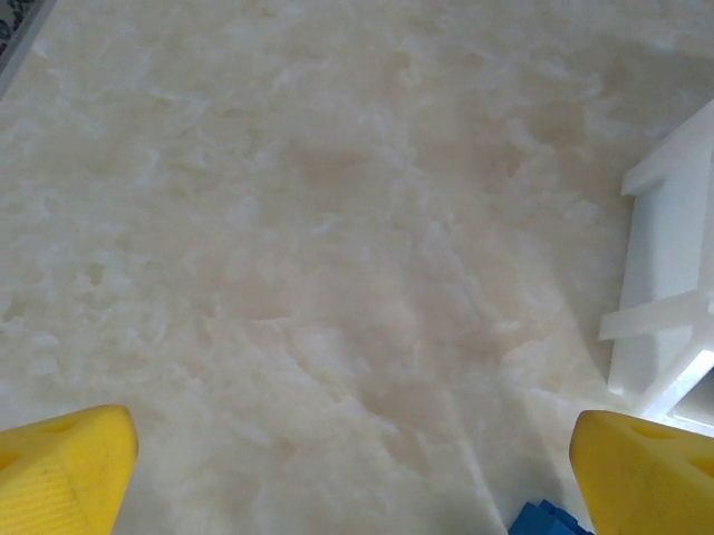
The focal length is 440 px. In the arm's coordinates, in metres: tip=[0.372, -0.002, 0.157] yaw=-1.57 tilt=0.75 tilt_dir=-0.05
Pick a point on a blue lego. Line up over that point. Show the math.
Blue lego: at (547, 518)
Where the gripper would land: (340, 415)
Gap right in the image ≈ 0.094 m
Gap up in the image ≈ -0.044 m
Image right, in the arm's axes = (cos(yaw), sin(yaw)) = (cos(-1.57), sin(-1.57)) = (0.001, -1.000)
Image up, in the arm's axes = (-sin(yaw), cos(yaw)) = (1.000, 0.001)
Move = gap right * image right + gap up * image up = 0.094 * (0.001, -1.000) + (-0.044) * (1.000, 0.001) = (-0.044, -0.094) m
Goal = tip + move = (0.372, -0.002) + (-0.044, -0.094) = (0.328, -0.096) m
Distance to move = sqrt((-0.044)^2 + (-0.094)^2) = 0.104 m
Lined up before moving (within 0.02 m)? 0.104 >= 0.02, so no
